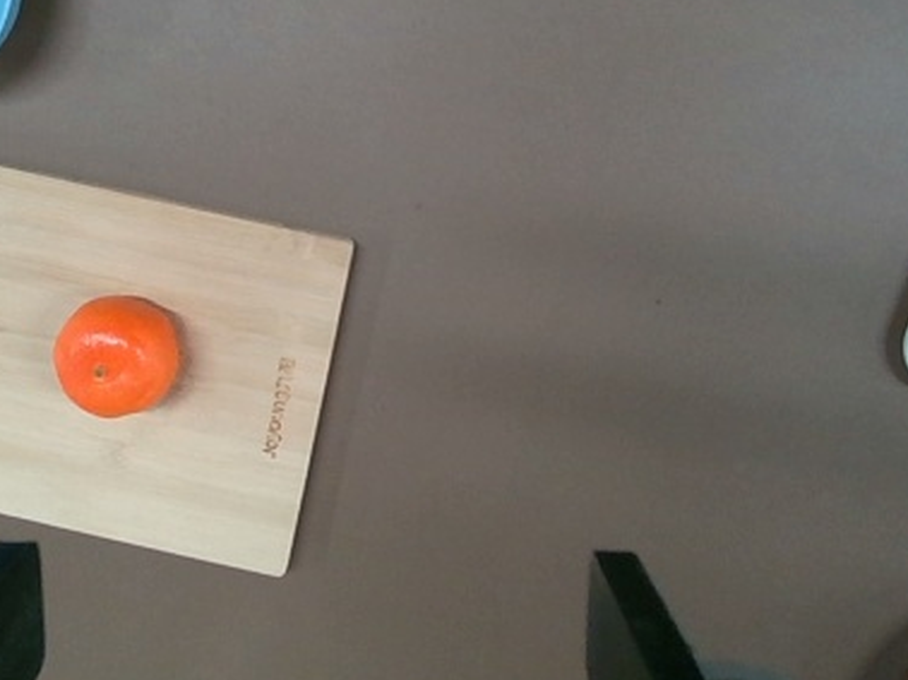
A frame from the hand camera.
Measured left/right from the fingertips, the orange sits 14.2 cm to the left.
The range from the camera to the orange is 55.6 cm.
